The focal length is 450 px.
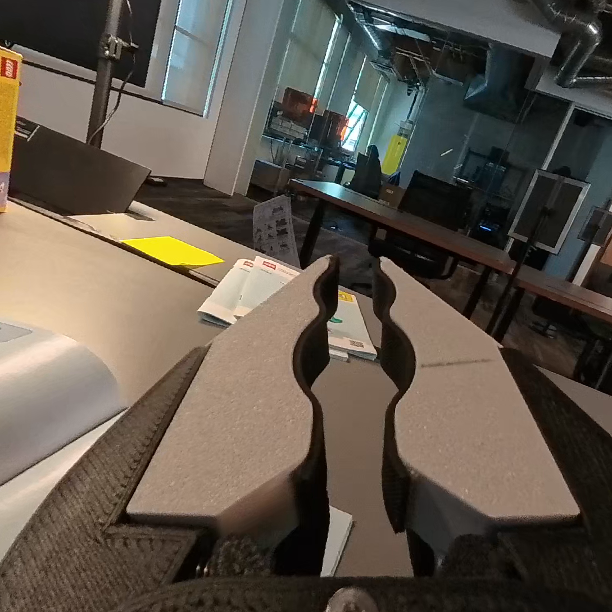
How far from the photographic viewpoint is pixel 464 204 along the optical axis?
3.05 meters

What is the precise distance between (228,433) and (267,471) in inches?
0.44

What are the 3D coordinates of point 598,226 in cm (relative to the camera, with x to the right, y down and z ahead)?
(260.4, -70.1, 372.1)

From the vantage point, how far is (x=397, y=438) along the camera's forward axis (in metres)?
0.07

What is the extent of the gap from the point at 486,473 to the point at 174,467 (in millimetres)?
49

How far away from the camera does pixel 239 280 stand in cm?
46.2

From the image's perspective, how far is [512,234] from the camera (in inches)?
75.42

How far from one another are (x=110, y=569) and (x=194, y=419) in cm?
2.5

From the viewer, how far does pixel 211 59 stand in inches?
197.09

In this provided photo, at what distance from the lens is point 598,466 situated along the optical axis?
0.217 feet

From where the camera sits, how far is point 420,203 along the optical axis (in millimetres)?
3158

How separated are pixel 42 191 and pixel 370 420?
1.578 ft

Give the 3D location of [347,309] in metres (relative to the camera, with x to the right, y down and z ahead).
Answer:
(0.049, 0.004, 0.492)

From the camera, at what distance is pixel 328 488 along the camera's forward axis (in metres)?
0.23

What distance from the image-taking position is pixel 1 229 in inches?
16.66

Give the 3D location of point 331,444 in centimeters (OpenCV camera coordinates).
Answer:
(1.7, 8.2, 26.7)
